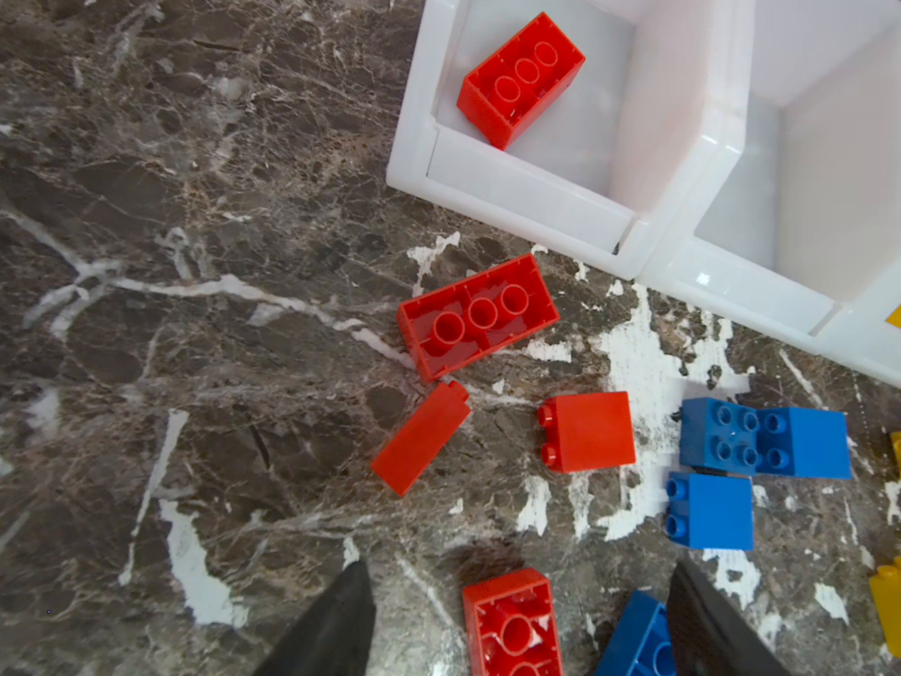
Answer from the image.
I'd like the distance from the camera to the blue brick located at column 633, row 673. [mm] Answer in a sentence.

The photo places the blue brick located at column 633, row 673 at a depth of 193mm.

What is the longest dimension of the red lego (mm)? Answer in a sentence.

Based on the photo, the length of the red lego is estimated at 69mm.

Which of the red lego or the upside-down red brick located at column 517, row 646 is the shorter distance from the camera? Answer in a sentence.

Comparing how far the red lego and the upside-down red brick located at column 517, row 646 are from the camera, the nearer is the upside-down red brick.

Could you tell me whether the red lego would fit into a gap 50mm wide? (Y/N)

Y.

